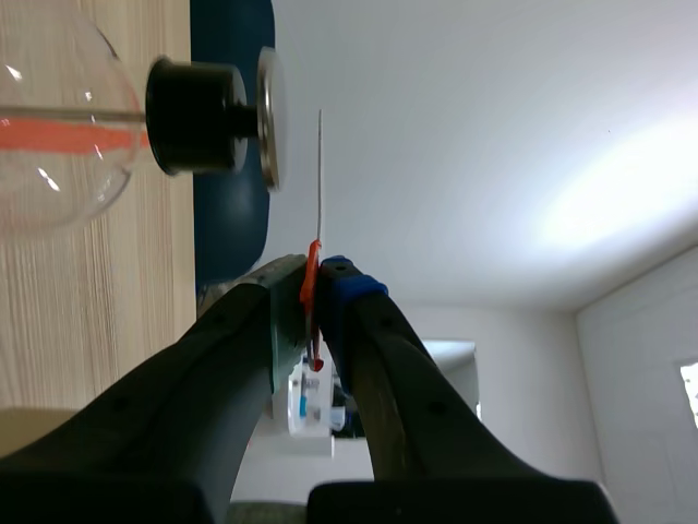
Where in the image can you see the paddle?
[320,174]

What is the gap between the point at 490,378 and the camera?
2506 mm

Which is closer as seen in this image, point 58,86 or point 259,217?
point 58,86

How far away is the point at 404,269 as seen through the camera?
2.131m

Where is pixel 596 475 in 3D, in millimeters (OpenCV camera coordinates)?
(1323, 1189, 2318)

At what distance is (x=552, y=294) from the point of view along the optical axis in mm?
2392

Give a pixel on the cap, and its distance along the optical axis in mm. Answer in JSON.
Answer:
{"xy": [267, 118], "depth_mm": 125}

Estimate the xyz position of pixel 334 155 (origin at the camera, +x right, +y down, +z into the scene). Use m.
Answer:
(-0.068, -0.331, 1.361)

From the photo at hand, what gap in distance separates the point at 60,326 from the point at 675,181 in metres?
1.757

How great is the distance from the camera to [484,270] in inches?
83.53

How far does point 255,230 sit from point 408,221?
1173mm

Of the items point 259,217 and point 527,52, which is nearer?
point 259,217

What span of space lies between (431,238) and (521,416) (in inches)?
51.73

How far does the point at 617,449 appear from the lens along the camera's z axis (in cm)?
221.7

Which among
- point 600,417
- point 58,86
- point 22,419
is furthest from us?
point 600,417

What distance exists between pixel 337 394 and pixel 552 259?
1.446m

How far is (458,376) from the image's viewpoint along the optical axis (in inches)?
103.79

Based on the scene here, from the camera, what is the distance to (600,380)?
239.1cm

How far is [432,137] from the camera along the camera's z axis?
1275mm
